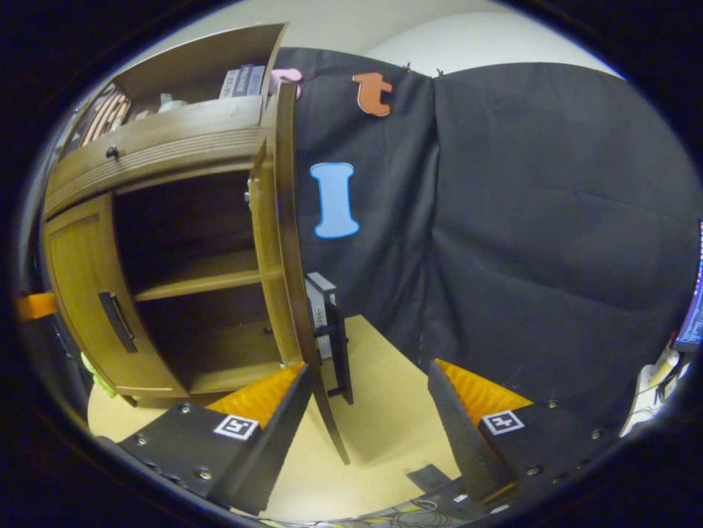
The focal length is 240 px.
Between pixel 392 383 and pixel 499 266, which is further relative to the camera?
pixel 499 266

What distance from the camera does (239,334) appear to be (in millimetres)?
689

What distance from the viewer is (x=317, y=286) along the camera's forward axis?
0.58m

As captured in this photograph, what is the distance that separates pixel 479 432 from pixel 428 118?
1092mm

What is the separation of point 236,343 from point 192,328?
202mm

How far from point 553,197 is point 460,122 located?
494 millimetres

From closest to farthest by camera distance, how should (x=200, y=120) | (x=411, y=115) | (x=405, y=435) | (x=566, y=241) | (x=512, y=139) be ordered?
(x=200, y=120)
(x=405, y=435)
(x=566, y=241)
(x=512, y=139)
(x=411, y=115)

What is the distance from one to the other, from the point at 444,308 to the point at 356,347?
490 mm

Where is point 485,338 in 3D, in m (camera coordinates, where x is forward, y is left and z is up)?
(0.769, -0.519, -0.330)

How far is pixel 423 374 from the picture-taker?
0.53 m

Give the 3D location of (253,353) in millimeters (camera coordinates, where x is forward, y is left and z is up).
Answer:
(610, 295, -299)

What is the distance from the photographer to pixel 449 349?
38.49 inches

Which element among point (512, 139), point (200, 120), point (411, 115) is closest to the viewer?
point (200, 120)

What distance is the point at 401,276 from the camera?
3.045ft

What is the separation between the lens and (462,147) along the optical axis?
2.382 feet

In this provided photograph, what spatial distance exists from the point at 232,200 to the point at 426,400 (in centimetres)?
77.4

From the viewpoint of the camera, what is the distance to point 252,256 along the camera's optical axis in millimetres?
521

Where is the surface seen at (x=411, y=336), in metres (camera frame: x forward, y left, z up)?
(1.059, -0.289, -0.400)

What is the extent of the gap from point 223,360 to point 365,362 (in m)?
0.42

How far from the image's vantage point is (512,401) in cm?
7.4

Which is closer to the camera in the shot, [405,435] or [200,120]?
[200,120]

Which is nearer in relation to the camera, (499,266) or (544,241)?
(544,241)

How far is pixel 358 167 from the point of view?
753mm
